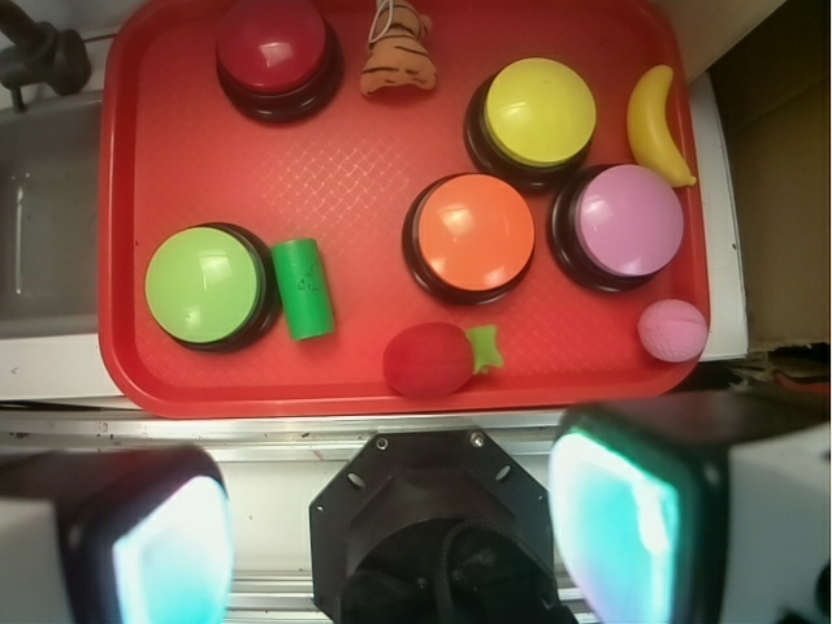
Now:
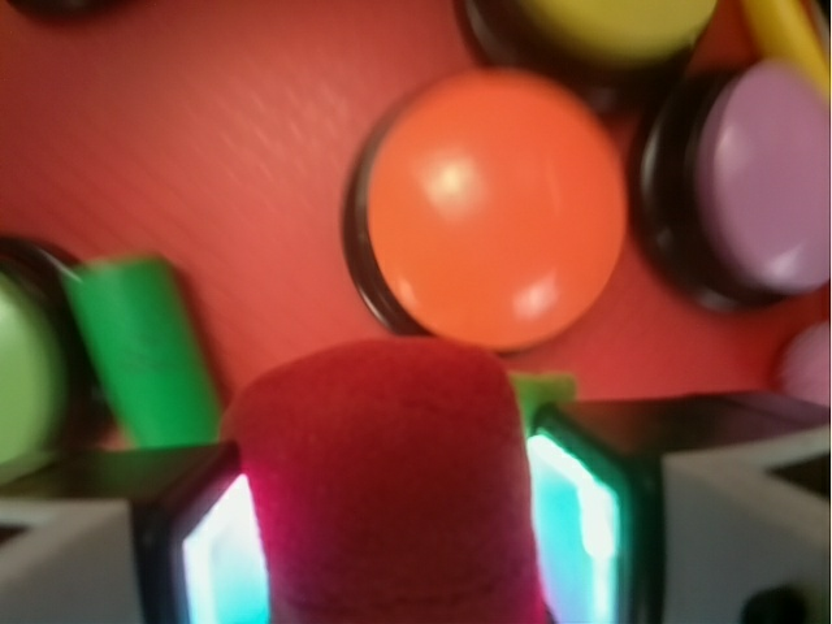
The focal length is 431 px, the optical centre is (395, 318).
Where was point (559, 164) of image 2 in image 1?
[504, 213]
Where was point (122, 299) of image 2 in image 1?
[303, 259]
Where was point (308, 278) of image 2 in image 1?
[384, 262]
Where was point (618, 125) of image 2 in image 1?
[543, 197]
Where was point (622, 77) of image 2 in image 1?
[540, 175]
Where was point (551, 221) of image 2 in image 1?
[500, 237]
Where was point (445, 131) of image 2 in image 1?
[455, 196]
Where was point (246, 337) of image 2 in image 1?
[349, 289]
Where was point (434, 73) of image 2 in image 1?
[452, 167]
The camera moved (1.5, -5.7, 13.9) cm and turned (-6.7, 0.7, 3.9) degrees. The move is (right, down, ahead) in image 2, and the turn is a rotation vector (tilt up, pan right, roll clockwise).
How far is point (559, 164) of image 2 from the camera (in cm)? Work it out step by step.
In image 1: (504, 213)
Lens distortion: small
Corrected for the turn = (504, 213) rotated by (6.7, -0.7, -3.9) degrees = (493, 151)
Parallax in x = 493 − 559 = -66 px
Pixels from centre = 493 − 395 = 98 px
Depth = (focal length × move right − pixels from centre × move ahead) ÷ parallax = (431 × 1.5 − 98 × 13.9) ÷ (-66) = (646.5 − 1362.2) ÷ (-66) = -715.7 ÷ (-66) = 10.8 cm
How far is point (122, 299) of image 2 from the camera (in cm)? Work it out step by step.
In image 1: (303, 259)
Lens distortion: small
Corrected for the turn = (303, 259) rotated by (6.7, -0.7, -3.9) degrees = (290, 213)
Parallax in x = 290 − 122 = 168 px
Pixels from centre = 290 − 395 = -105 px
Depth = (focal length × move right − pixels from centre × move ahead) ÷ parallax = (431 × 1.5 − (-105) × 13.9) ÷ 168 = (646.5 − (-1459.5)) ÷ 168 = 2106 ÷ 168 = 12.5 cm
